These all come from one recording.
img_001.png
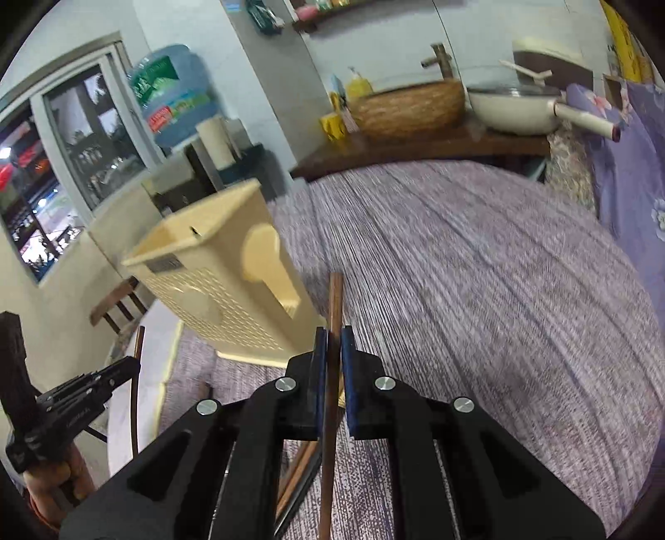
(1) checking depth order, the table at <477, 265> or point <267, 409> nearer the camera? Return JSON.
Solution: {"answer": "point <267, 409>"}
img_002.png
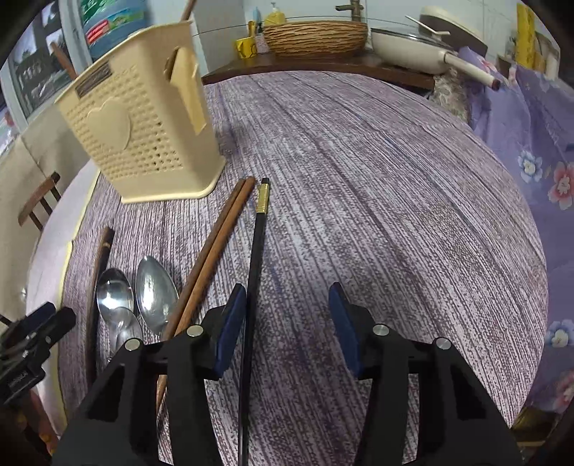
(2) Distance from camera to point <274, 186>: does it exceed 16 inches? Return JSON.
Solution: {"answer": false}
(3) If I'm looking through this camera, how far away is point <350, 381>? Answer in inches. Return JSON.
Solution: {"answer_in": 3.8}
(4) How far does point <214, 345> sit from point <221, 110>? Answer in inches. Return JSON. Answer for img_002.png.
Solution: {"answer_in": 14.3}
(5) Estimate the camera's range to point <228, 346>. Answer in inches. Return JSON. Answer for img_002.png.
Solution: {"answer_in": 3.0}
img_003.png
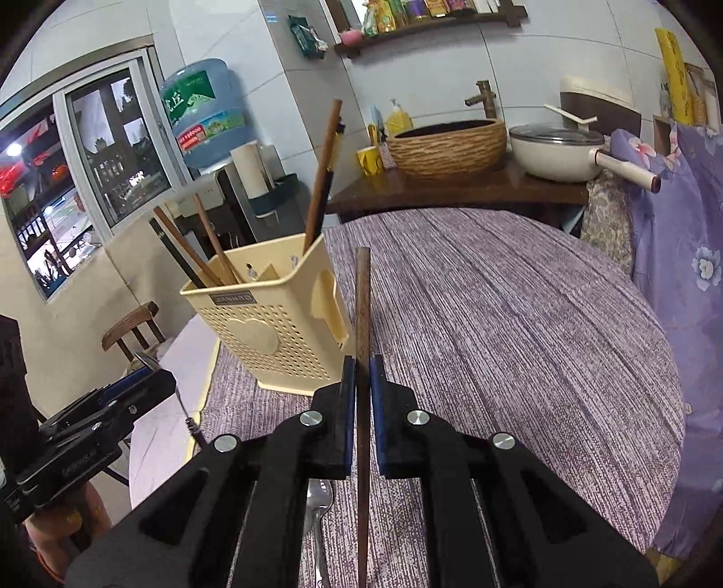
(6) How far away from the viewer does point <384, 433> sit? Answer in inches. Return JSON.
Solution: {"answer_in": 2.9}
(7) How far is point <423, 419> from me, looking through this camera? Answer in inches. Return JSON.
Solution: {"answer_in": 3.0}
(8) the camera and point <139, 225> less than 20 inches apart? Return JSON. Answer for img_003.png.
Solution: {"answer": false}
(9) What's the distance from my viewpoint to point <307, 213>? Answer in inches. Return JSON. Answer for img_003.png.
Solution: {"answer_in": 40.0}
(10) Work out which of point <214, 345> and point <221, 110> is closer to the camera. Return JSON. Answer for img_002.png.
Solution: {"answer": "point <214, 345>"}
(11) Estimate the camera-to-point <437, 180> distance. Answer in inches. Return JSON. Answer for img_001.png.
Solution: {"answer_in": 15.6}
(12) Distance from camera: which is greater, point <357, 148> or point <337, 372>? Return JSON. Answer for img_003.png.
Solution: {"answer": "point <357, 148>"}
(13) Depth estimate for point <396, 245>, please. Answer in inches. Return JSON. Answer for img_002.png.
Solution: {"answer_in": 5.5}
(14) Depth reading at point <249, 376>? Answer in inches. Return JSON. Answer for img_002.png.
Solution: {"answer_in": 4.0}
